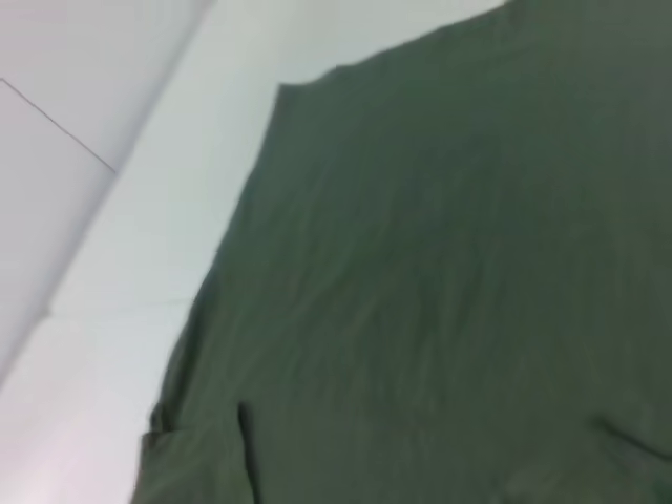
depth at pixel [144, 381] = 22.8 in
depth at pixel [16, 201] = 31.9 in
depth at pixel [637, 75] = 16.6 in
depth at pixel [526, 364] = 13.8 in
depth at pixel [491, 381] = 14.1 in
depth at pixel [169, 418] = 20.1 in
